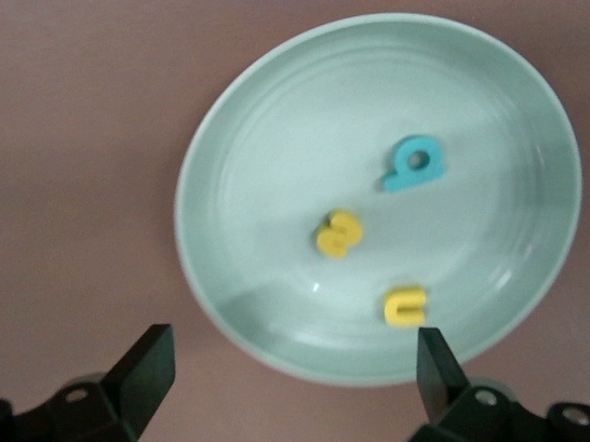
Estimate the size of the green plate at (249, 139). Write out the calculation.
True size ≈ 19.4 cm
Edges: (175, 200), (580, 200)
Size in pixels = 580 - 175 = 405 px
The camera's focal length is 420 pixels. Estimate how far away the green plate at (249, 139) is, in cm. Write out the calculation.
Depth = focal length · true size / size in pixels = 420 · 19.4 / 405 = 20.1 cm
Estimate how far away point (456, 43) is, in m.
0.18
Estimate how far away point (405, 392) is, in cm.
28.1
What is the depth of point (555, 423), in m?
0.09
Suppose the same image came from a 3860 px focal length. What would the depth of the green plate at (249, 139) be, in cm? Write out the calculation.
Depth = focal length · true size / size in pixels = 3860 · 19.4 / 405 = 184.9 cm
